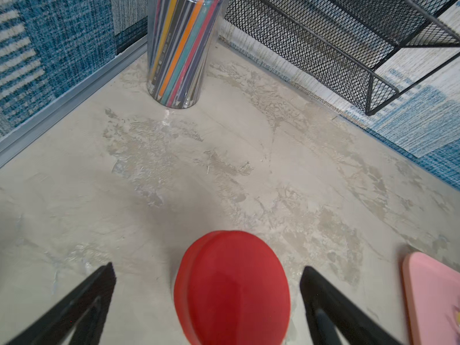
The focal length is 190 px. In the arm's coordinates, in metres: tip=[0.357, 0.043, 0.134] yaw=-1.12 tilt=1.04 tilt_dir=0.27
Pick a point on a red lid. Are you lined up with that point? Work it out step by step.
Red lid: pixel (231, 286)
Going straight down, the gripper lands at: (200, 278)
Offset right in the picture ~ 0.018 m
Offset up in the picture ~ -0.004 m
Picture right, in the arm's axes = (cos(yaw), sin(yaw)) = (cos(-1.12), sin(-1.12)) = (0.436, -0.900)
Picture up, in the arm's axes = (-sin(yaw), cos(yaw)) = (0.900, 0.436)
Move = offset right * picture right + offset up * picture up = 0.018 * (0.436, -0.900) + (-0.004) * (0.900, 0.436) = (0.004, -0.018) m
New position = tip + move = (0.357, 0.043) + (0.004, -0.018) = (0.361, 0.025) m
Distance to move = sqrt(0.004**2 + (-0.018)**2) = 0.018 m
Lined up (within 0.02 m)? 0.018 < 0.02, so yes
